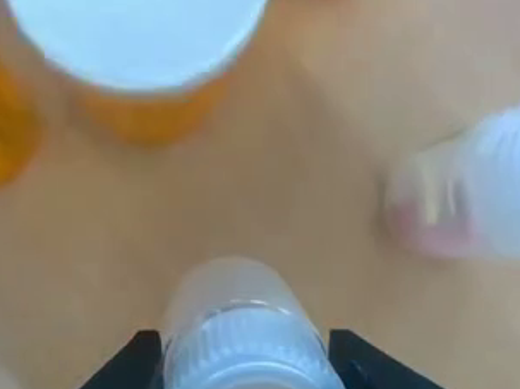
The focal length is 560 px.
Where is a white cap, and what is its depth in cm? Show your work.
Location: (138, 24)
Opposite edges: (21, 27), (254, 27)
Size in pixels = 254 - 21 = 233 px
Actual size ≈ 4.1 cm
Distance = focal length × actual size / size in pixels = 560 × 4.1 / 233 = 9.9 cm
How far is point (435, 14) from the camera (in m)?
0.170
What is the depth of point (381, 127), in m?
0.169
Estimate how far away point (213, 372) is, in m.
0.079
